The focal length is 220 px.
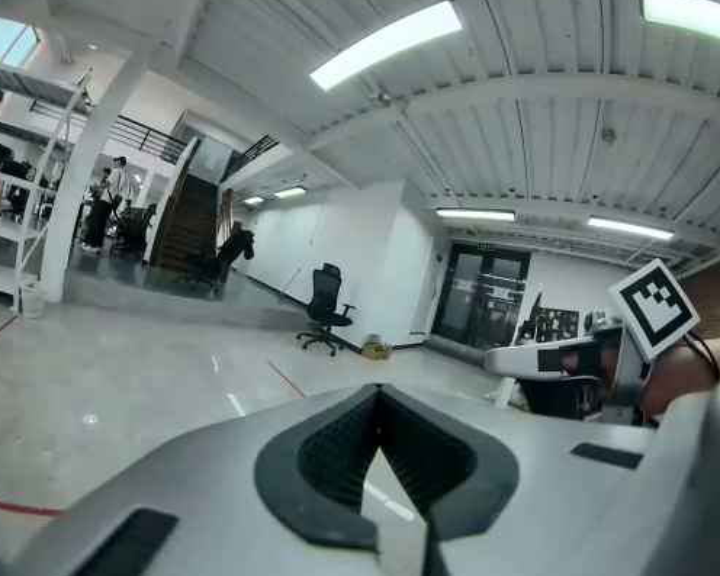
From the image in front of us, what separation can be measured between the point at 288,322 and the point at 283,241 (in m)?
2.521

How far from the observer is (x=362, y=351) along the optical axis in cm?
316.3

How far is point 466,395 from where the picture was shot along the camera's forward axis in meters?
2.399

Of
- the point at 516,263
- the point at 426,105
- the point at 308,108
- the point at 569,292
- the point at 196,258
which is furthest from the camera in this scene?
the point at 516,263

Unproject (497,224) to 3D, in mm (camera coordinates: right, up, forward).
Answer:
(2514, 1174, 3506)

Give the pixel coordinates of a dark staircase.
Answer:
[186,222]

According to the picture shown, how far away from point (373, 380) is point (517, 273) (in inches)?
152.84

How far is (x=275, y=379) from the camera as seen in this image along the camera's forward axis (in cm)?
176.6

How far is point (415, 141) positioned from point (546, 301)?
3.899 meters

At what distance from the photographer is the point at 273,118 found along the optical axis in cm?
231.0

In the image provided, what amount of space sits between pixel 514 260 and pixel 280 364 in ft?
15.759

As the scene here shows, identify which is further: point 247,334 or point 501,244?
point 501,244

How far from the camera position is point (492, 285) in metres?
4.368

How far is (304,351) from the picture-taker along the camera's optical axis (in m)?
2.621

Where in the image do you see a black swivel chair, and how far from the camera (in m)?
[327,306], 3.174 m

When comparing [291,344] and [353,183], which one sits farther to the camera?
[353,183]

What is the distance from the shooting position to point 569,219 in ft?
8.410

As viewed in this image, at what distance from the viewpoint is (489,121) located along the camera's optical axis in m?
1.606

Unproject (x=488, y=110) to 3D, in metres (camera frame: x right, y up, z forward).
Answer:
(1.180, 1.661, 1.501)
